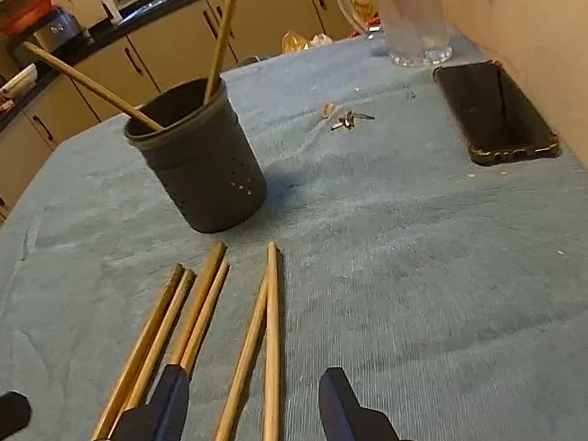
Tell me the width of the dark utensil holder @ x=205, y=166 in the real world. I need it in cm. 7.0
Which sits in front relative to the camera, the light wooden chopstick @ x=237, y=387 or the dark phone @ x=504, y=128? light wooden chopstick
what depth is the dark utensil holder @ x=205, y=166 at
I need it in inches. 10.4
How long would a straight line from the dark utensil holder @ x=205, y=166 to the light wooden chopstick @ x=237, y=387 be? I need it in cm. 14.9
